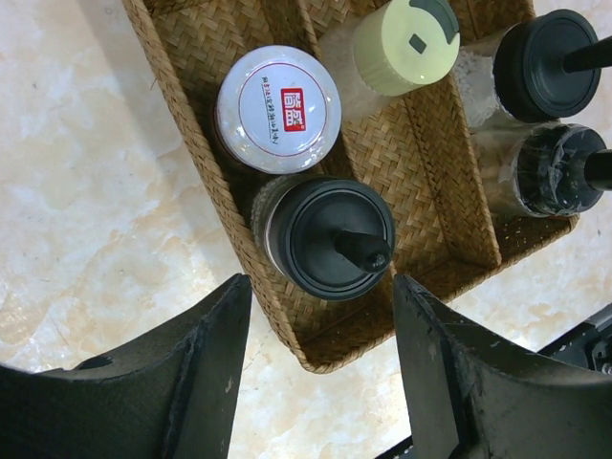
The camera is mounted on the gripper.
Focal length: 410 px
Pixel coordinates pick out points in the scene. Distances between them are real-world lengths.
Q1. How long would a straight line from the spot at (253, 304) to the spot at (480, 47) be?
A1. It's about 23.9 centimeters.

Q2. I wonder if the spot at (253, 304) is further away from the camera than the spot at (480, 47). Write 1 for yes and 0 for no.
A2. 1

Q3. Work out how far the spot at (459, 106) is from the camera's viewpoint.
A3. About 27.5 centimeters from the camera.

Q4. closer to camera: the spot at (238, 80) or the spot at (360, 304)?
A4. It looks like the spot at (238, 80) is nearer.

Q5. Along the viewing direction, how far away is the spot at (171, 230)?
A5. It's 28.6 centimeters away.

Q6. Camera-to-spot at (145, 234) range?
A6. Approximately 28.2 centimeters.

